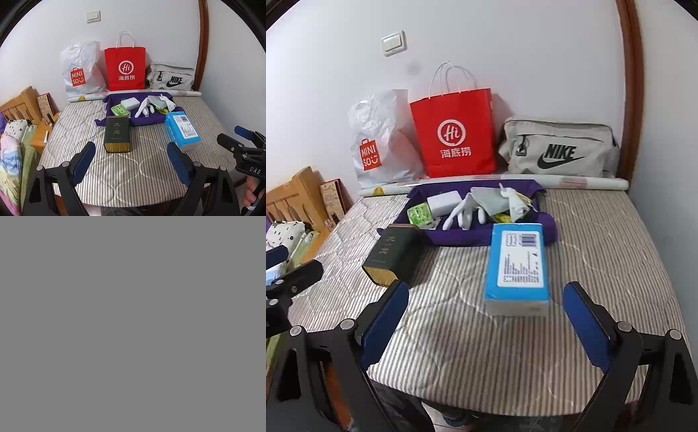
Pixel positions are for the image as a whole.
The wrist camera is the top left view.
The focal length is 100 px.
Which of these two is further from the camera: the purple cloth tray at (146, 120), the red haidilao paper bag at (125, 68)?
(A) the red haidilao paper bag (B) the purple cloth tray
A
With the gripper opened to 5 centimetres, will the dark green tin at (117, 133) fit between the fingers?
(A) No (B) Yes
A
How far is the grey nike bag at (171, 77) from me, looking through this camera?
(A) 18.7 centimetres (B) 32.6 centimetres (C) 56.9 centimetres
C
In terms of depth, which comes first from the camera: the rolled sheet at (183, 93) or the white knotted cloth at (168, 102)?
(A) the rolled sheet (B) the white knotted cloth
B
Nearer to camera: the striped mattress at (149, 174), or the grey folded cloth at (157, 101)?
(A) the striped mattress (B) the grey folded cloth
A
